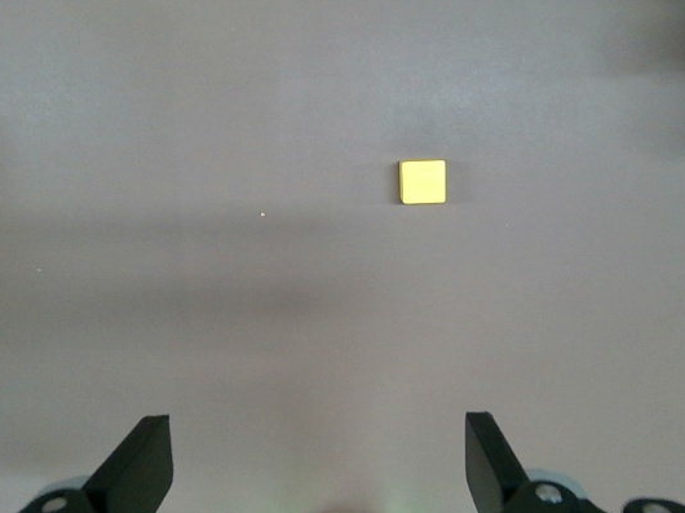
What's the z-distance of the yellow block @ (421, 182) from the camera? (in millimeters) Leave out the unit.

579

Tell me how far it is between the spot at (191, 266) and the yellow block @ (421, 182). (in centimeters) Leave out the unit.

32.0

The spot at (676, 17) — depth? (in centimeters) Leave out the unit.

56.3

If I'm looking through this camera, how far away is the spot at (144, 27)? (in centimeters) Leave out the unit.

60.3

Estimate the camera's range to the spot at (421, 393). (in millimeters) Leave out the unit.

686

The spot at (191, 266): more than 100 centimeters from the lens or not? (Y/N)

N

